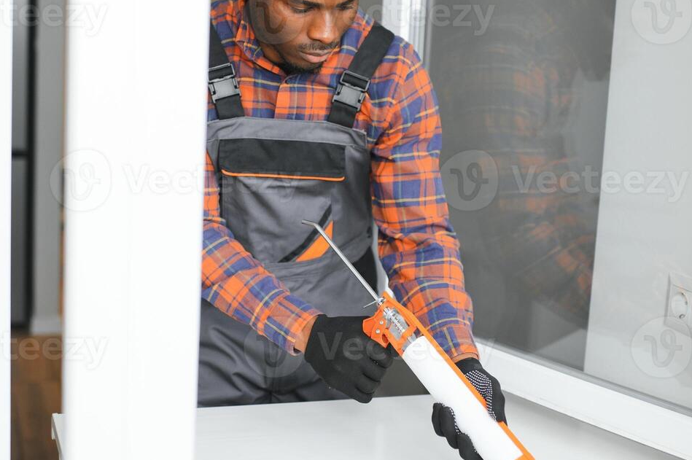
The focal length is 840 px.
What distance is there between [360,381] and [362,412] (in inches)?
7.4

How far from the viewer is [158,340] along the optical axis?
0.75 m

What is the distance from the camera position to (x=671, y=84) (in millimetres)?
1286

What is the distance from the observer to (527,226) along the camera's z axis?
160 cm

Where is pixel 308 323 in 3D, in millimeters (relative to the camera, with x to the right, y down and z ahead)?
(-54, 132, 1200)

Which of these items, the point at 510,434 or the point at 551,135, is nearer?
the point at 510,434

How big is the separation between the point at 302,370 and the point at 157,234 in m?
0.82

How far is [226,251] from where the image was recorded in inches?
49.3

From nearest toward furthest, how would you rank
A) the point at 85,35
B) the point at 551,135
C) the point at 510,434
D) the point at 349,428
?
the point at 85,35, the point at 510,434, the point at 349,428, the point at 551,135

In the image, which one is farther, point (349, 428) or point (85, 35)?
point (349, 428)

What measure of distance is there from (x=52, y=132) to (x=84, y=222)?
3.47m

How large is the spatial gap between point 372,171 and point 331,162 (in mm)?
109

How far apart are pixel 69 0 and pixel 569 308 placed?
3.45 ft

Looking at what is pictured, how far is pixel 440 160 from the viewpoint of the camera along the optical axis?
185 cm

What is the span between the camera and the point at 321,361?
116cm

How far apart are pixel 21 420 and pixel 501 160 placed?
228cm

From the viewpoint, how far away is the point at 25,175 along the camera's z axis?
13.3 feet

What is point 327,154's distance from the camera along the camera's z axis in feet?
4.56

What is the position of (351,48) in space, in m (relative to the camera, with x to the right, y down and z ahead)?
(0.01, -0.31, 1.42)

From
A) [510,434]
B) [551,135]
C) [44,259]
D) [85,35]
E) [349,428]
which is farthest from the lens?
[44,259]

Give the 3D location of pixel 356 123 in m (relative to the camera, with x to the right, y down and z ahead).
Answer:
(0.02, -0.18, 1.42)

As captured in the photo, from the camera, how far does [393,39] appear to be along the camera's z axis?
141 centimetres
